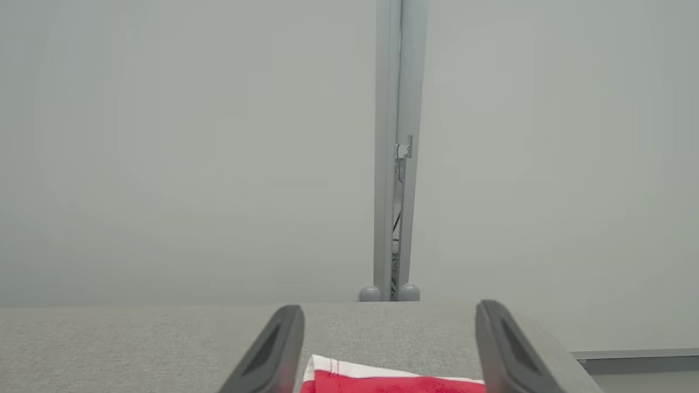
Estimate the camera's range to the spot at pixel (657, 198). [metres] Digits only.
0.770

what's the real distance the spot at pixel (85, 250) to the spot at pixel (18, 118)
[metres] Digits only.
0.217

I need the actual distance from the spot at pixel (682, 139) to the spot at pixel (394, 327), not the on-screen one. [metres] Digits only.
0.679

Which one is deeper in the image, the spot at pixel (682, 139) or the spot at pixel (625, 346)?
spot at pixel (625, 346)

Give an estimate of the distance between the spot at pixel (657, 198) and the spot at pixel (291, 44). [metres] Digits only.
0.698

